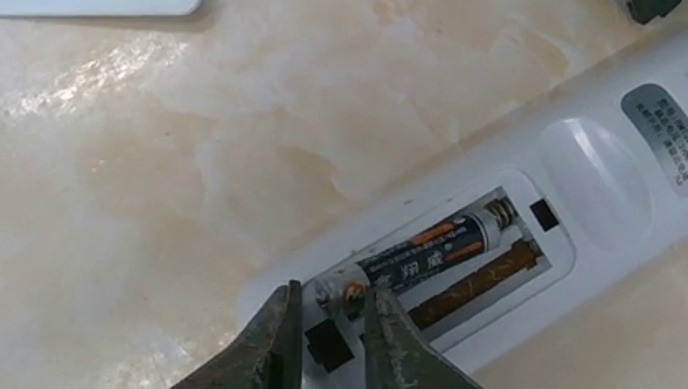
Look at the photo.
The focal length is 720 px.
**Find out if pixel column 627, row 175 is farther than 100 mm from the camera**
yes

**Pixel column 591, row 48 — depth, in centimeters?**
19 cm or so.

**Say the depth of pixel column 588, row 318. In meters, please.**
It's 0.18 m away.

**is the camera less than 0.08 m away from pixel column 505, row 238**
no

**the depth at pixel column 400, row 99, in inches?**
The depth is 7 in.

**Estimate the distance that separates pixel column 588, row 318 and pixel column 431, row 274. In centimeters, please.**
Straight line: 5 cm.

